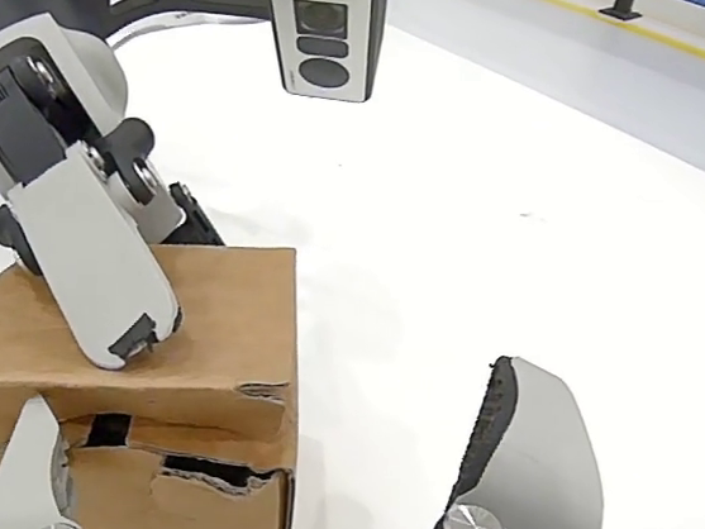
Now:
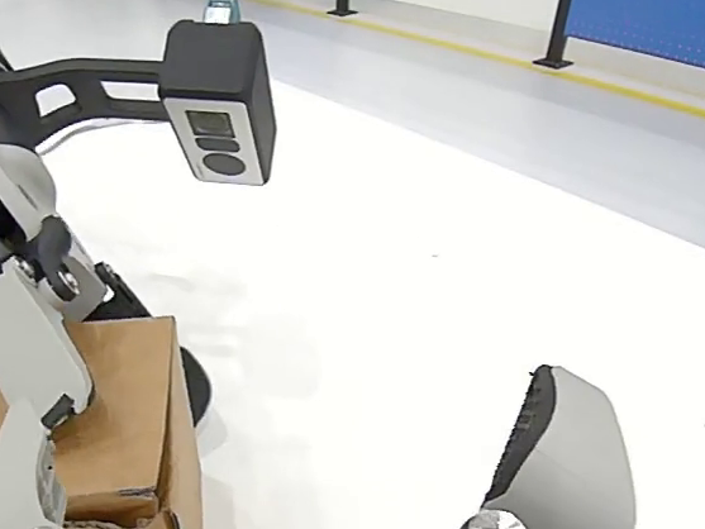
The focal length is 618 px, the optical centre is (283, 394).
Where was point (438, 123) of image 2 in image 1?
[492, 71]
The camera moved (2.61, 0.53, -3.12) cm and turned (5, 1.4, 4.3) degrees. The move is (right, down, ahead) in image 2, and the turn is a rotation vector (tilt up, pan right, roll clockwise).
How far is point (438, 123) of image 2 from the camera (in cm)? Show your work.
Match in image 1: (492, 71)
Lens distortion: too large to triangulate
Estimated depth ≈ 208.3 cm
